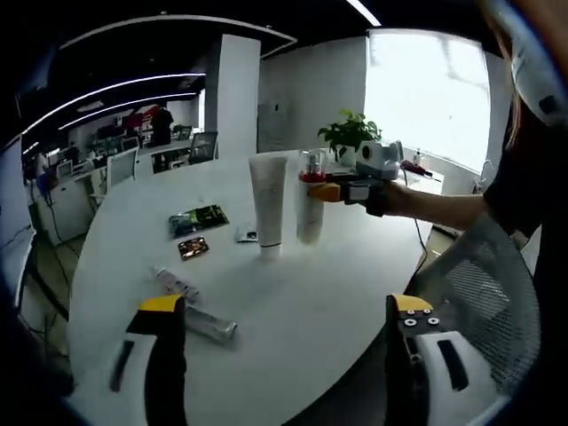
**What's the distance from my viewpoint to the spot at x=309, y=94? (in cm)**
It's roughly 267.7 cm from the lens.

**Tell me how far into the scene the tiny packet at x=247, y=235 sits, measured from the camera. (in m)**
0.404 m, roughly.

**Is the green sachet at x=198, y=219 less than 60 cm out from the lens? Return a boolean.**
true

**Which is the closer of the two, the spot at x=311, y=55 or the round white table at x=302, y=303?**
Closer: the round white table at x=302, y=303

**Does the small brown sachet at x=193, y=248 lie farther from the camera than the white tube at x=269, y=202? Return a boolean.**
true

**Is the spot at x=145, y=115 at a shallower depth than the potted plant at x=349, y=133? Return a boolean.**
false

